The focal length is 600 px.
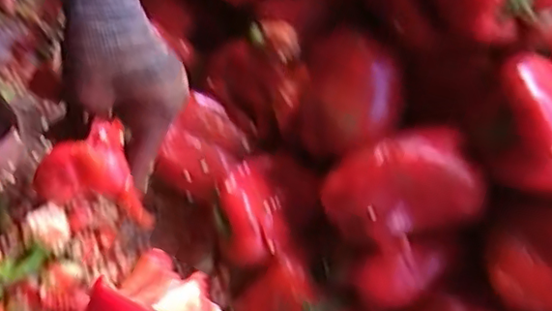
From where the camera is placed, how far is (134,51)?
1.229ft

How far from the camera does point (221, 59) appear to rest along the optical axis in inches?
20.68

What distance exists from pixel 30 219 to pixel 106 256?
0.243 ft

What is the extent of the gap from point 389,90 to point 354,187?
15.1 cm

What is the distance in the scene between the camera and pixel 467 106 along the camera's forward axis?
0.498 metres

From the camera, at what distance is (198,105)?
552mm

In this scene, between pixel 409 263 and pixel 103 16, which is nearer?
pixel 103 16

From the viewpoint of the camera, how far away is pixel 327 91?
467 millimetres

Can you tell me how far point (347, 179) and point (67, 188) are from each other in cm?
19.0

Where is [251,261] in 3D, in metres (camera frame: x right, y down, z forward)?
(-0.020, 0.086, 0.490)

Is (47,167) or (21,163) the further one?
(21,163)

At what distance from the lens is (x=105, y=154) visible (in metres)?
0.344

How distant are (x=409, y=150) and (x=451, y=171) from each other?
0.105ft

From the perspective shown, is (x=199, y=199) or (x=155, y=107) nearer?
(x=155, y=107)

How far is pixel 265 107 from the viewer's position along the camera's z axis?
52.7 centimetres

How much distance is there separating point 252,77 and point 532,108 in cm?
22.8

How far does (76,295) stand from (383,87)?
323 mm

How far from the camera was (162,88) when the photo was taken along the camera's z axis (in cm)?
38.1

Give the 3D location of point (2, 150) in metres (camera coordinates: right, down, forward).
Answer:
(-0.240, -0.004, 0.526)

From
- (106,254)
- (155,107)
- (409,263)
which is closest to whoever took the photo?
(155,107)

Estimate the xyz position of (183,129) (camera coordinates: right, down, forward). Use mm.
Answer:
(-81, -23, 525)

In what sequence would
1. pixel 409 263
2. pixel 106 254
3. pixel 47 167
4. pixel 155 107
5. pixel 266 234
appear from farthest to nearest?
pixel 106 254 → pixel 266 234 → pixel 409 263 → pixel 155 107 → pixel 47 167

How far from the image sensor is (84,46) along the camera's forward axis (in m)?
0.365
